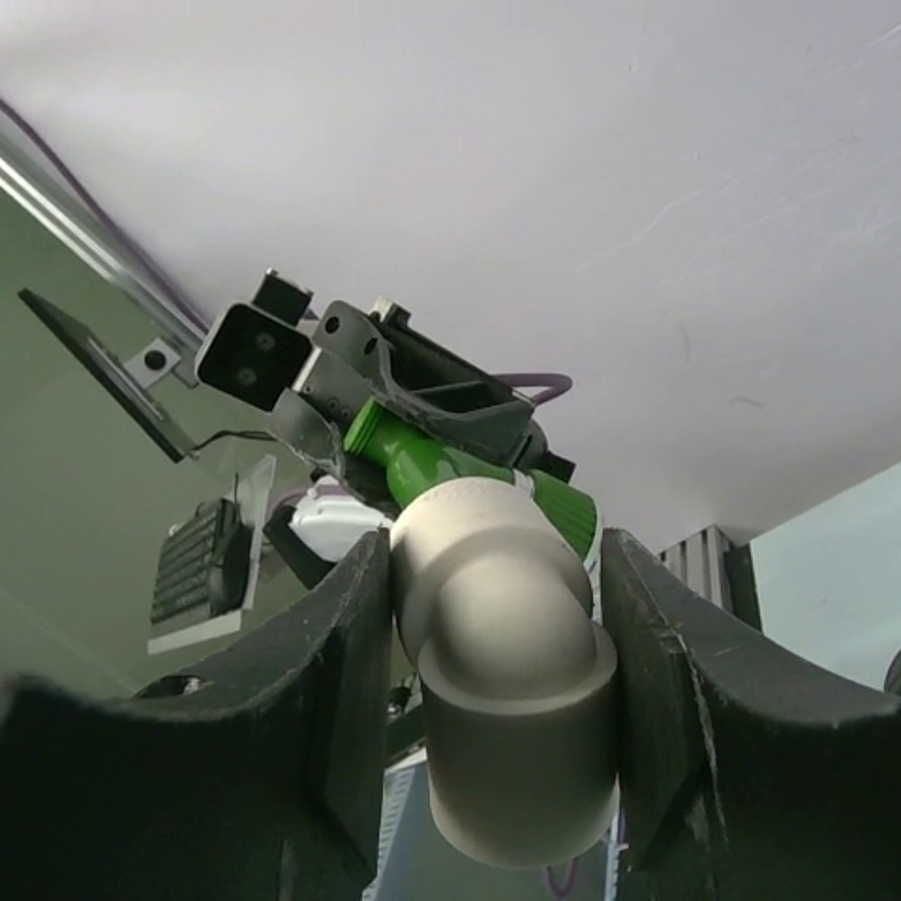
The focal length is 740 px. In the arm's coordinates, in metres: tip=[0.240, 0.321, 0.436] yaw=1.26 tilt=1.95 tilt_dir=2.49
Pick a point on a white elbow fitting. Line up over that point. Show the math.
White elbow fitting: at (502, 642)
Where the gripper would land: (507, 538)
Error right in the image ≈ -0.001 m
Error up in the image ≈ -0.034 m
Image right, in the arm's axes = (cos(yaw), sin(yaw)) = (cos(1.26), sin(1.26)) = (0.306, 0.952)
Image up, in the arm's axes = (-sin(yaw), cos(yaw)) = (-0.952, 0.306)
Move = error right · image right + error up · image up = -0.001 · (0.306, 0.952) + (-0.034) · (-0.952, 0.306) = (0.032, -0.011) m
Goal = tip + move = (0.240, 0.321) + (0.032, -0.011) = (0.272, 0.310) m
Length of the move = √(0.032² + (-0.011)²) = 0.034 m
Already lined up (within 0.02 m)? 0.034 ≥ 0.02, so no
